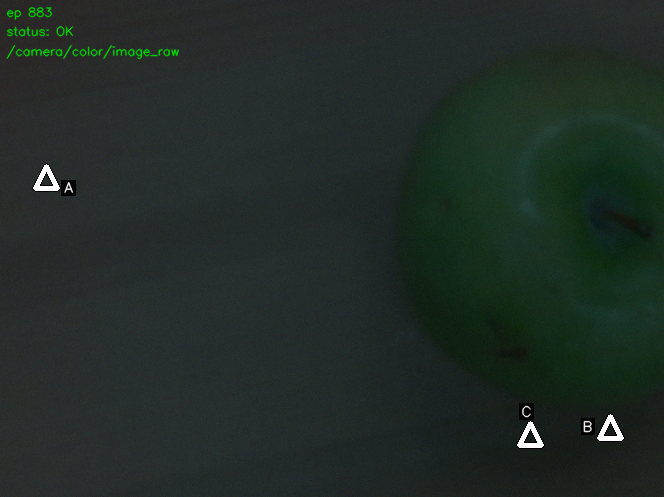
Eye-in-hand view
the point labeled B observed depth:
11.9 in
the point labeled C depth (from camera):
11.9 in
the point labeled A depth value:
12.3 in
